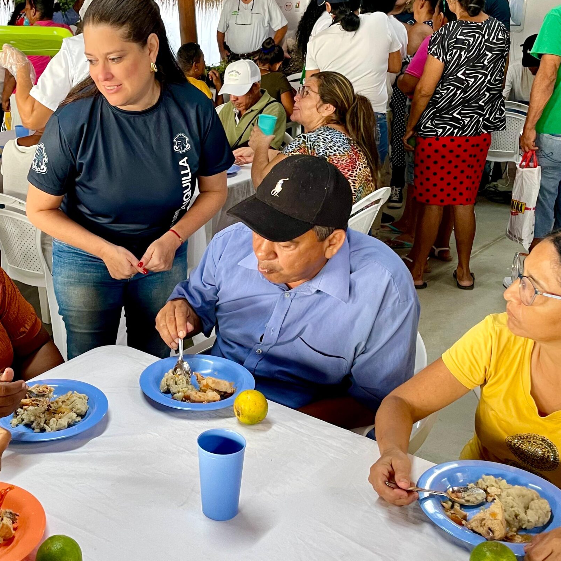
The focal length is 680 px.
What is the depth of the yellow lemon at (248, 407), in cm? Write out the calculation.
Opposite edges: (250, 389), (250, 424)
Physical size: about 7.4 cm
Size in the image = 424 - 389 = 35 px
Depth = focal length * physical size / size in the image = 680 * 7.4 / 35 = 143.8 cm
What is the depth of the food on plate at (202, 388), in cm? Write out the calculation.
Opposite edges: (160, 382), (233, 392)
Physical size: about 16.9 cm
Size in the image = sqrt((233 - 160)^2 + (392 - 382)^2) = 74 px
Depth = focal length * physical size / size in the image = 680 * 16.9 / 74 = 155.3 cm
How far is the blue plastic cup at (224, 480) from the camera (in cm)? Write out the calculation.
Opposite edges: (221, 428), (221, 520)
Physical size: about 15.4 cm
Size in the image = 520 - 428 = 92 px
Depth = focal length * physical size / size in the image = 680 * 15.4 / 92 = 113.8 cm
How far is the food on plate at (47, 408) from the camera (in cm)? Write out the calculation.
Opposite edges: (20, 402), (84, 415)
Physical size: about 13.8 cm
Size in the image = sqrt((84 - 20)^2 + (415 - 402)^2) = 65 px
Depth = focal length * physical size / size in the image = 680 * 13.8 / 65 = 144.4 cm
